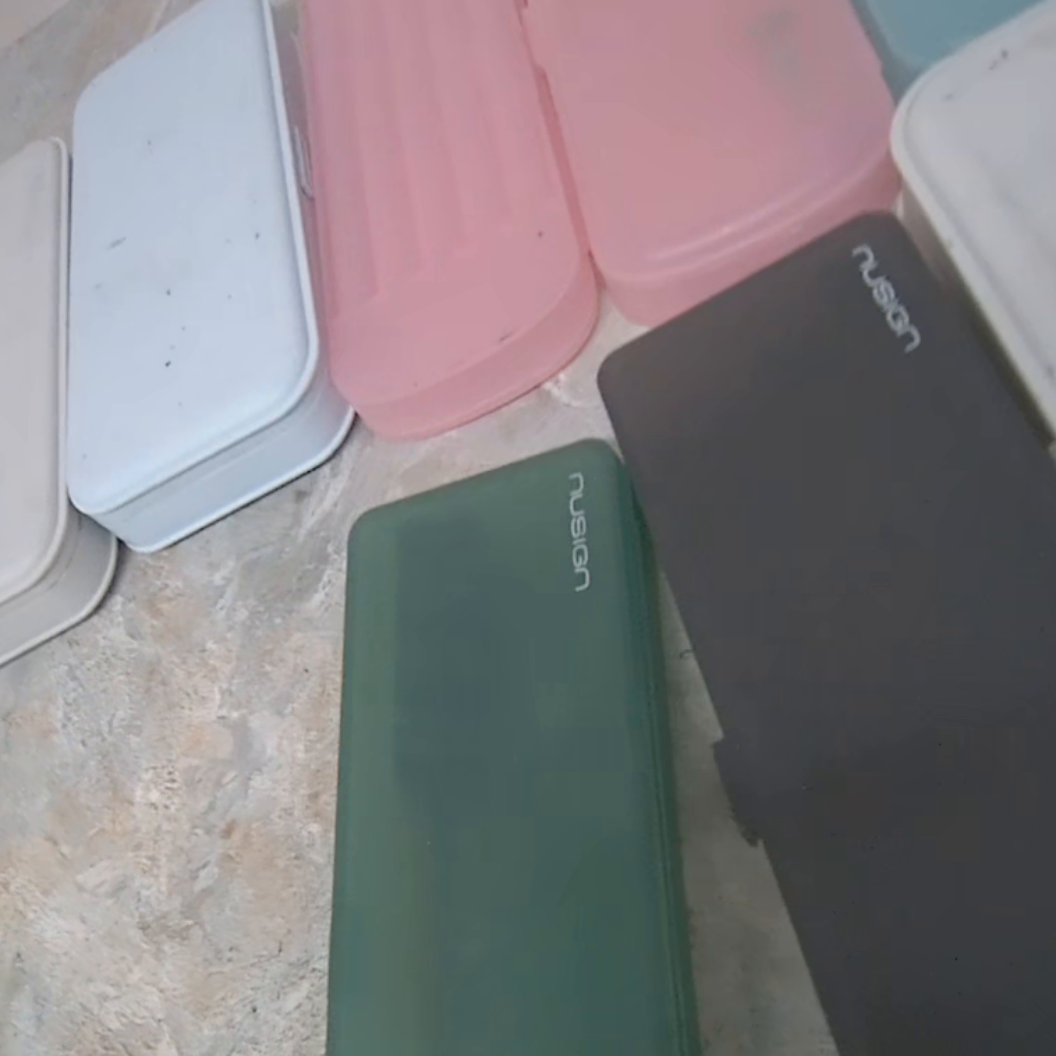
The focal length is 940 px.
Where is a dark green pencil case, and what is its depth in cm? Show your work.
Pixel: (502, 875)
Edges: (329, 950), (690, 950)
Span in the image = 690 − 329 = 361 px
True span ≈ 7.0 cm
Depth = focal length × true span / span in the image = 940 × 7.0 / 361 = 18.2 cm
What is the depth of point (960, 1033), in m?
0.140
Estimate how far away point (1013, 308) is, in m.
0.167
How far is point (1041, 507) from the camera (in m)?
0.161
